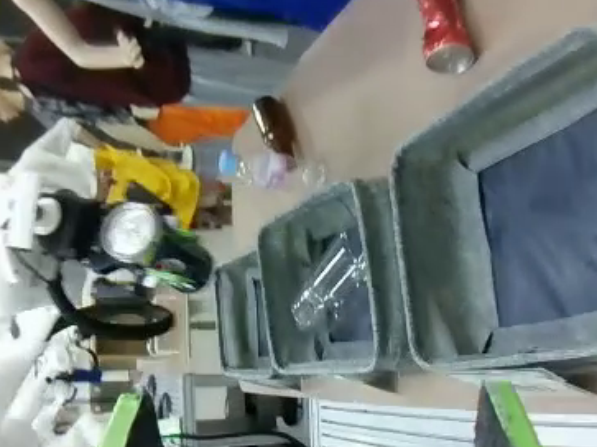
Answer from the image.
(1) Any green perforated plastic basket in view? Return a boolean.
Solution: false
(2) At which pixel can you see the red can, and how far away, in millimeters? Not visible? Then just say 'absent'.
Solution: (441, 17), 605mm
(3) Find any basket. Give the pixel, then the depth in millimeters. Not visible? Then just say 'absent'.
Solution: (523, 112), 508mm
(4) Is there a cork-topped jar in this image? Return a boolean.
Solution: false
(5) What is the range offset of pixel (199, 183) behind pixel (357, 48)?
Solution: roughly 1984mm
